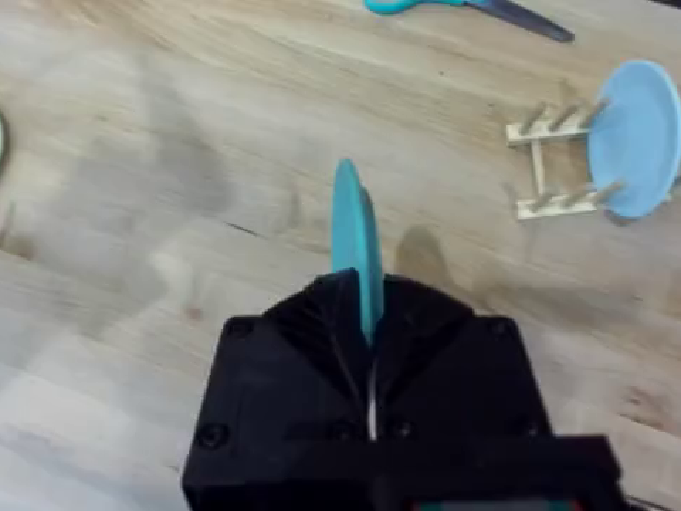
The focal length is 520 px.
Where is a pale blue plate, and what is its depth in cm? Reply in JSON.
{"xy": [637, 128], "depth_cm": 37.7}
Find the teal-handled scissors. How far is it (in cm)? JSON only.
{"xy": [536, 23], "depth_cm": 46.8}
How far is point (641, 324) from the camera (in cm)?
43.2
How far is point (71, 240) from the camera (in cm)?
47.3
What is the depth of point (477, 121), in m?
0.47
